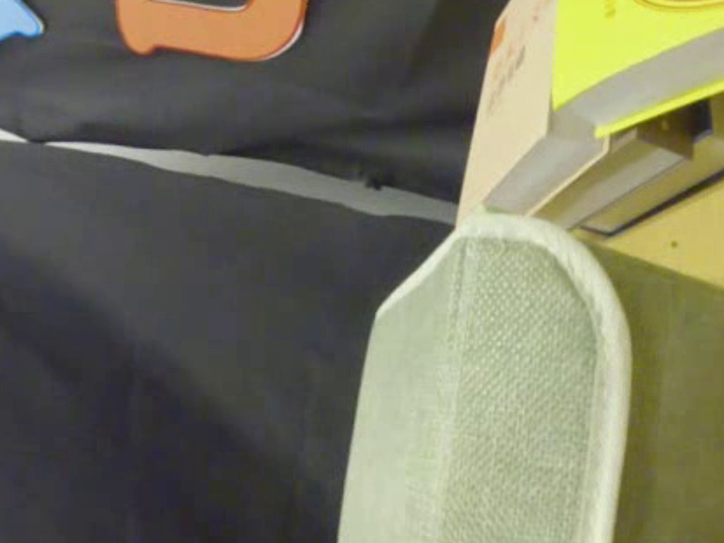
The camera is separated from the point at <605, 141> by 28.3 centimetres.
distance from the point at <248, 482> to the point at <407, 77> is roughly 81.6 centimetres
In the real scene, the point at <507, 155> and the point at <516, 30> are separated by 17.5 centimetres, point to point.
The distance from the camera to the point at <507, 155> is 35.8 centimetres.
Compared with the point at <444, 536>, the point at <248, 482> is farther from the lens by 82.6 centimetres.
The z-distance from the camera to the point at <516, 30> is 43.6 centimetres.
From where the picture was taken, the point at <416, 200> is about 108.7 centimetres away.
The estimated depth of the point at <407, 77> from the camera is 74.7 centimetres.
